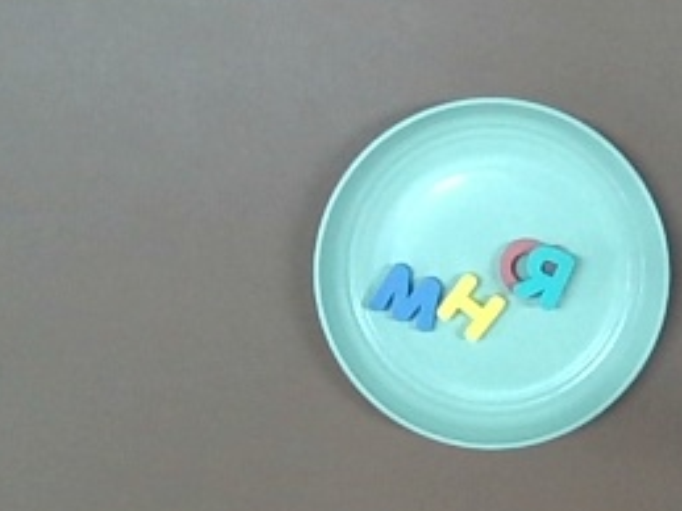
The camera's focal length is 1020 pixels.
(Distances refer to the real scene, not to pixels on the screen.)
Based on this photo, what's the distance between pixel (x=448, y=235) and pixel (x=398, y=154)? roughly 5.5 cm
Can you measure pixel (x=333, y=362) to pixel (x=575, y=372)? roughly 14.4 cm
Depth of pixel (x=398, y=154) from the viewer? roughly 58.0 cm
